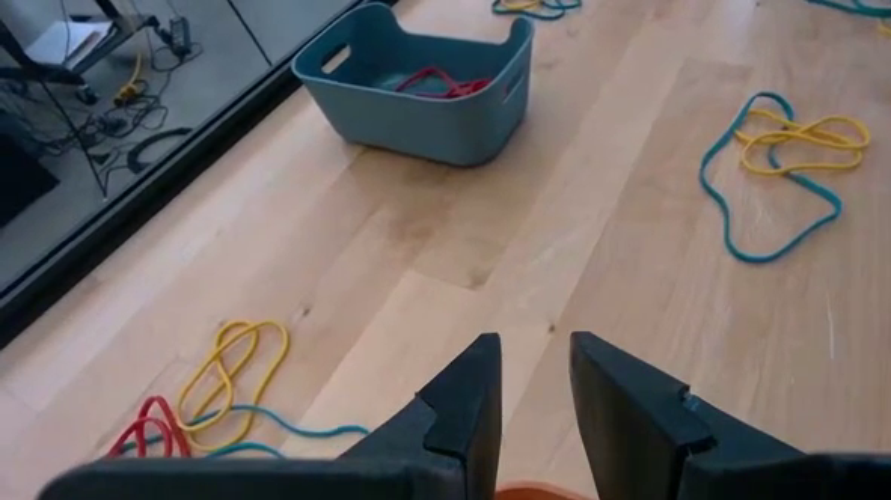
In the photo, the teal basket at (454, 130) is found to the left of the gripper.
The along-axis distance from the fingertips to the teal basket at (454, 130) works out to 0.213 m.
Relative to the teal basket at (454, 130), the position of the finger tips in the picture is lower.
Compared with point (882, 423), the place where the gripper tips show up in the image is higher.
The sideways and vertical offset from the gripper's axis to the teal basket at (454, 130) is 0.030 m to the left and 0.038 m up.
